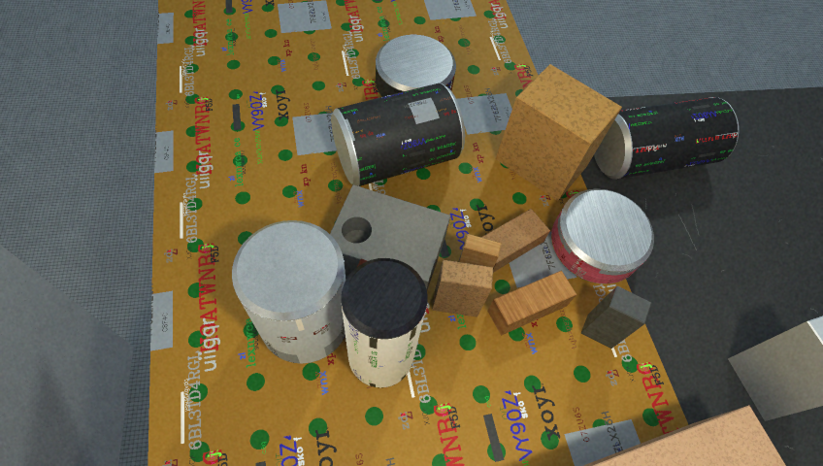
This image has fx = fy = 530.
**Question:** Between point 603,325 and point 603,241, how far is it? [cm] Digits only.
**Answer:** 7.7

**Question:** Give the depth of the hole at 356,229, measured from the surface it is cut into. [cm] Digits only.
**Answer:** 2.3

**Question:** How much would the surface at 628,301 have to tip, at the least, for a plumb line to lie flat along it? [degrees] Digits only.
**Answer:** 90

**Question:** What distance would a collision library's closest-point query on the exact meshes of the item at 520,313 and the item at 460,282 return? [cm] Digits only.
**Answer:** 0.8

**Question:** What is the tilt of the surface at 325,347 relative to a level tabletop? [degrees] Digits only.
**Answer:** 90

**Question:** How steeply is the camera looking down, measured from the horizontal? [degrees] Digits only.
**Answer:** 61

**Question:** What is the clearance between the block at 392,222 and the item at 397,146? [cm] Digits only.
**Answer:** 1.0

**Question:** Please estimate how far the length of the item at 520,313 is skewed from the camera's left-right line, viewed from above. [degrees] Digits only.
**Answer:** 25

